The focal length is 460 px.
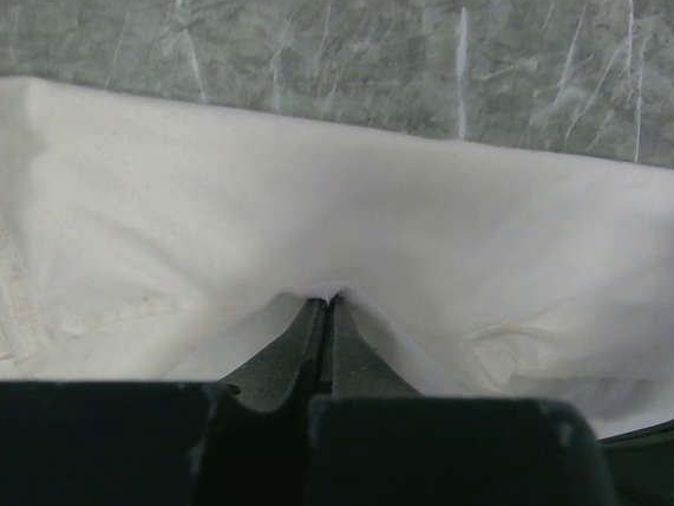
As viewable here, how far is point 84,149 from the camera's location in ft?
0.640

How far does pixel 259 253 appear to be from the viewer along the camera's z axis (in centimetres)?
21.7

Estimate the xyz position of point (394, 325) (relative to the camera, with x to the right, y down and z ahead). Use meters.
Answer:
(0.030, 0.037, 0.235)

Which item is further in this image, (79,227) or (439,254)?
(439,254)

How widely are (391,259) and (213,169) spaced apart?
0.310 ft

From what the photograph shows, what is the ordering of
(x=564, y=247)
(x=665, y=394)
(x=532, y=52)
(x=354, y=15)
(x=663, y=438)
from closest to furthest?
(x=663, y=438) → (x=354, y=15) → (x=532, y=52) → (x=564, y=247) → (x=665, y=394)

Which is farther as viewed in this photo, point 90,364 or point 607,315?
point 607,315

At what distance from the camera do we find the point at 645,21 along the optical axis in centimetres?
24.2

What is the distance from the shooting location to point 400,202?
227mm

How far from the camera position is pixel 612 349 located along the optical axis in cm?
26.8

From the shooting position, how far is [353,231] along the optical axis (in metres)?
0.224

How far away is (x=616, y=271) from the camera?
0.262 meters

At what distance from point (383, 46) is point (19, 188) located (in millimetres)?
170

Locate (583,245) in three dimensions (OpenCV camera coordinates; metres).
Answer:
(0.138, -0.004, 0.254)

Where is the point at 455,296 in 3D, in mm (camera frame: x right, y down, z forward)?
(62, 23, 241)

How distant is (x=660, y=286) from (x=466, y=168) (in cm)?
14.8

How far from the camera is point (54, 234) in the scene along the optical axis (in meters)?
0.198

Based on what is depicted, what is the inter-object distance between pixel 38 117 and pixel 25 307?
0.260ft

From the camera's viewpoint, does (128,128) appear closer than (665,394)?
Yes

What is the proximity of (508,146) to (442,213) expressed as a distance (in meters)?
0.050

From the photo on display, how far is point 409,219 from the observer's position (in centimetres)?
22.9

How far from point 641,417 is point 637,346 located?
0.045 m

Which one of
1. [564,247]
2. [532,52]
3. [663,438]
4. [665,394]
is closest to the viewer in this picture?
[663,438]
